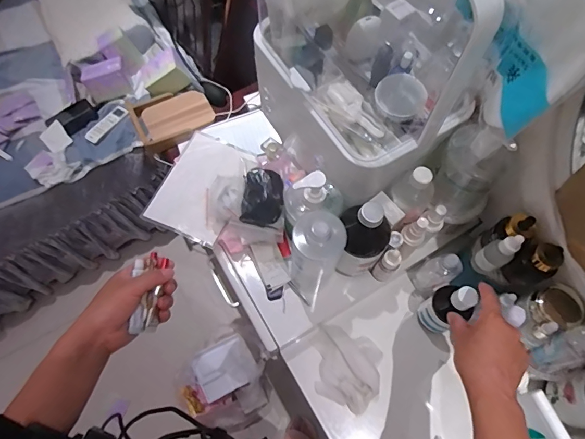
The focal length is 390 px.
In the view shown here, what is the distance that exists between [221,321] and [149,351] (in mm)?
247

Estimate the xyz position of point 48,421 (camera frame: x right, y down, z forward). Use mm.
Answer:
(-231, 190, 367)

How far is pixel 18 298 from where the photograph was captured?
51.07 inches

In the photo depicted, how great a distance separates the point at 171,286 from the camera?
18.72 inches

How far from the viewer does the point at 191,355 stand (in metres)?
1.271

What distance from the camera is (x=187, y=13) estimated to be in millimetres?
1066

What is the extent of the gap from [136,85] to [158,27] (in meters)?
0.192

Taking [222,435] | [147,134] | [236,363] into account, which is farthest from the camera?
[236,363]

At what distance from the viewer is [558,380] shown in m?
0.559

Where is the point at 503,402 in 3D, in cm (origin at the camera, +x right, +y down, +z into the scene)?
(20.6, 17.8, 38.9)

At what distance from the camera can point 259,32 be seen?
1.888 feet

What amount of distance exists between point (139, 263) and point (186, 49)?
0.873 meters

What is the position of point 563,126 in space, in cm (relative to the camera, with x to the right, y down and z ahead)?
(30.4, -10.4, 44.8)

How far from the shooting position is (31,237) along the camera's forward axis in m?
1.117

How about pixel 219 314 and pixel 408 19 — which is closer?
pixel 408 19

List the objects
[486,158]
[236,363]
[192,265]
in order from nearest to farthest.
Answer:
[486,158], [236,363], [192,265]

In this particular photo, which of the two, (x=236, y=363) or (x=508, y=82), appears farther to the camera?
(x=236, y=363)

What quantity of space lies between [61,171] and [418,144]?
3.188 ft

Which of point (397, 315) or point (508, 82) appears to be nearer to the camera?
point (508, 82)

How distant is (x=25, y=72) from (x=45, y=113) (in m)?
0.193

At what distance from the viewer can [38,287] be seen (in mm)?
1326

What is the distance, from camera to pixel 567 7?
0.342 metres

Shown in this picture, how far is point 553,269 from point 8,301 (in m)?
1.488
